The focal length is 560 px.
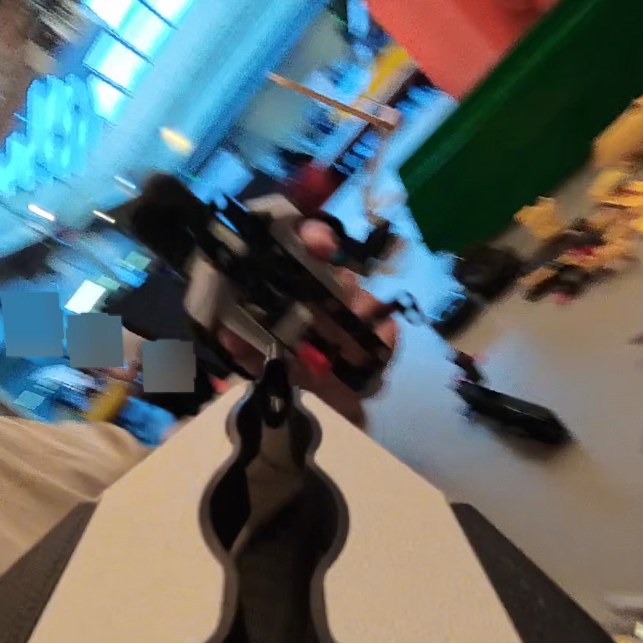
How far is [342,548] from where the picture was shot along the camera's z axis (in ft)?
0.265

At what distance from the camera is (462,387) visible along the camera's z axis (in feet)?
1.259

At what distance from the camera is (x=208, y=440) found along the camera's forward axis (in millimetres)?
107

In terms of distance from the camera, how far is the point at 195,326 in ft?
0.987

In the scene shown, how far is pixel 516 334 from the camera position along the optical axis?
43.8 centimetres

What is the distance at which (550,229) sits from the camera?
0.497 meters

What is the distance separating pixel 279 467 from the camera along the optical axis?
0.415 meters

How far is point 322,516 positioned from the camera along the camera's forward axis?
0.093 m

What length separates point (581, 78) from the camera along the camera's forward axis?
566mm
